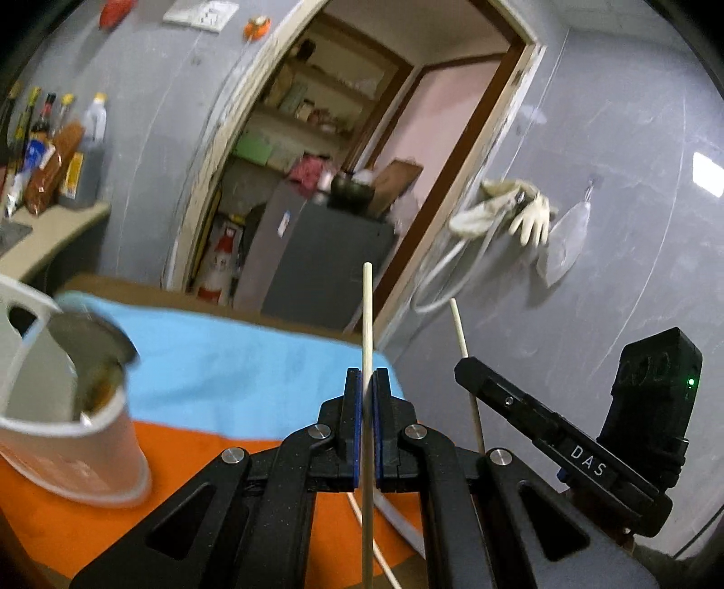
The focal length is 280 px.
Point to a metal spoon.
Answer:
(97, 338)

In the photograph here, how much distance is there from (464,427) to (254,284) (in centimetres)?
111.7

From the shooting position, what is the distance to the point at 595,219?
0.547 metres

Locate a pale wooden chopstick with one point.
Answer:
(368, 313)

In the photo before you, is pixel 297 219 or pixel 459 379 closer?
pixel 459 379

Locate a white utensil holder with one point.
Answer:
(68,408)

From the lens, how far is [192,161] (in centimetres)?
48.2

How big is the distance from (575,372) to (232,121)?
103.2 cm

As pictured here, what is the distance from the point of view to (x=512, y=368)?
70.5 centimetres

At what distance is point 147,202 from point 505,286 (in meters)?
1.010

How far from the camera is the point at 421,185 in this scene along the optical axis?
4.119ft

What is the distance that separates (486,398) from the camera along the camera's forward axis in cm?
14.3

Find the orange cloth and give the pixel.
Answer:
(91, 517)

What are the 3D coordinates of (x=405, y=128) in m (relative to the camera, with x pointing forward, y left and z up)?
(1.485, -0.263, 1.118)

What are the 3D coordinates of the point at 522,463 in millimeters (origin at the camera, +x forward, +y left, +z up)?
(61, -46, -45)

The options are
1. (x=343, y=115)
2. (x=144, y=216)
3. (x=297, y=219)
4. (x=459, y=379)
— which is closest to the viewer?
(x=459, y=379)

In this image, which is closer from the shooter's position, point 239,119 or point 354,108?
point 239,119

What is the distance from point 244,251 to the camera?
152.9 cm

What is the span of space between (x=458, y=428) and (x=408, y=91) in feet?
6.735

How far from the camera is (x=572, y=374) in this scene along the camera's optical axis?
0.551 meters

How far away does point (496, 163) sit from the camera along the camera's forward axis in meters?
0.800
